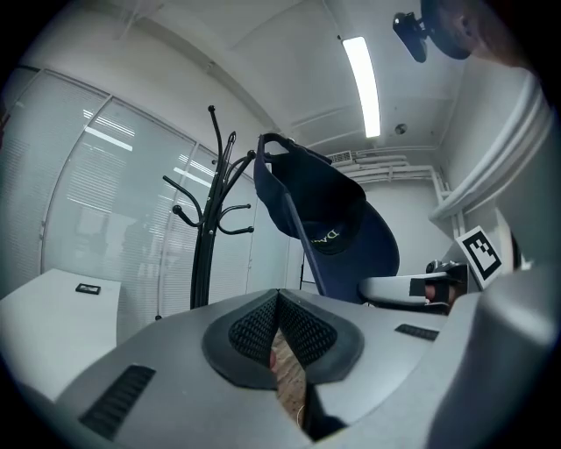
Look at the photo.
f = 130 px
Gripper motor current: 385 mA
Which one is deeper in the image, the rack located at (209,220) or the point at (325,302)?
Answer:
rack located at (209,220)
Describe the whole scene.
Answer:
A wide-angle view looks up into a white room with frosted glass panels on the left and white pipes on the right. A dark navy cap is held up near a black coat rack, with a gripper's grey body and black ridged fingers in the foreground. A long light glows on the ceiling, and part of a person's head shows at the top right.
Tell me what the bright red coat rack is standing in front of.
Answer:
The rack is black, not red; it's in front of glass panels.
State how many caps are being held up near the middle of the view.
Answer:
There is one cap.
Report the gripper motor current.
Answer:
385 mA
